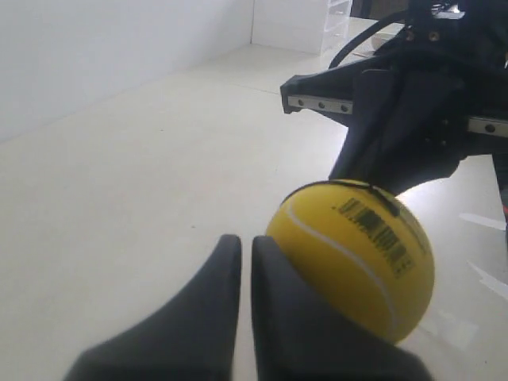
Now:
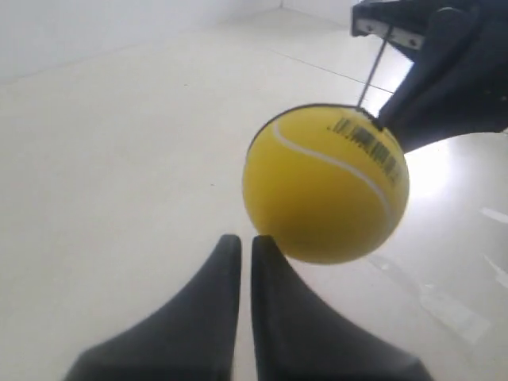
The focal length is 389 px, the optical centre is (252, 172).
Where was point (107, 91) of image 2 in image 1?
[87, 145]
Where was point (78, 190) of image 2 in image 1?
[63, 246]
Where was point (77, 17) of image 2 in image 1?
[51, 78]
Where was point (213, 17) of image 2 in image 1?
[185, 61]
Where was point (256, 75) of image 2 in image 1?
[231, 111]
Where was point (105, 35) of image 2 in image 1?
[81, 91]
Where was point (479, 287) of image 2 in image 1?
[465, 292]
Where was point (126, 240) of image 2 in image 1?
[114, 291]
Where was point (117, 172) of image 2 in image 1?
[101, 224]
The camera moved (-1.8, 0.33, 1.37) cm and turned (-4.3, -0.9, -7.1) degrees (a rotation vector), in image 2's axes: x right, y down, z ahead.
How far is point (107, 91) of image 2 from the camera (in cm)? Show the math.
In image 1: (87, 145)
Lens distortion: small
With the camera's turn undone = (87, 145) rotated by (4.3, 0.9, 7.1) degrees = (99, 96)
Shift in x = 99 - 107 = -8 px, too small to triangulate
Estimated depth ≈ 58.2 cm
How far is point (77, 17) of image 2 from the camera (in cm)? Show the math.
In image 1: (51, 78)
Lens distortion: small
With the camera's turn undone = (51, 78) rotated by (4.3, 0.9, 7.1) degrees = (69, 23)
Shift in x = 69 - 77 = -8 px, too small to triangulate
Estimated depth ≈ 61.4 cm
